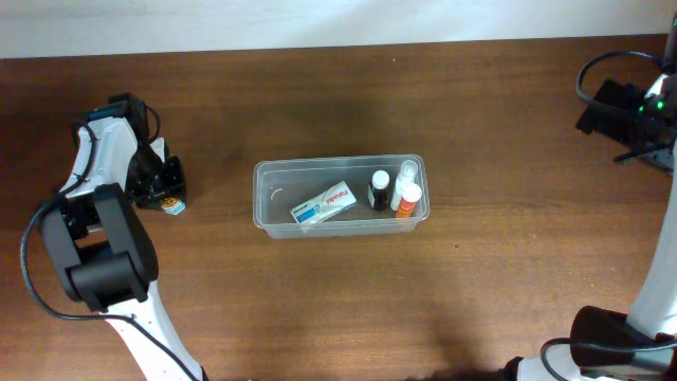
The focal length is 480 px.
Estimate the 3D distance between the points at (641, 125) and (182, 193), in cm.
70.5
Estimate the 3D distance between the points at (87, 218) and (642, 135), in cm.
63.2
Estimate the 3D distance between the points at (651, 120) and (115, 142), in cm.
63.2
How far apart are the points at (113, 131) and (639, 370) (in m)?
0.659
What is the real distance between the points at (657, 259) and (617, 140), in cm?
18.6
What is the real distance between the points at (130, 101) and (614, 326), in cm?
74.2
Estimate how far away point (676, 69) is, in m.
0.476
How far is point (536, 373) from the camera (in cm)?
63.7
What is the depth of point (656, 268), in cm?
43.3
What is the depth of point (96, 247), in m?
0.560
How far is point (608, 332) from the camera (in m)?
0.445
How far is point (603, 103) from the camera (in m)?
0.593
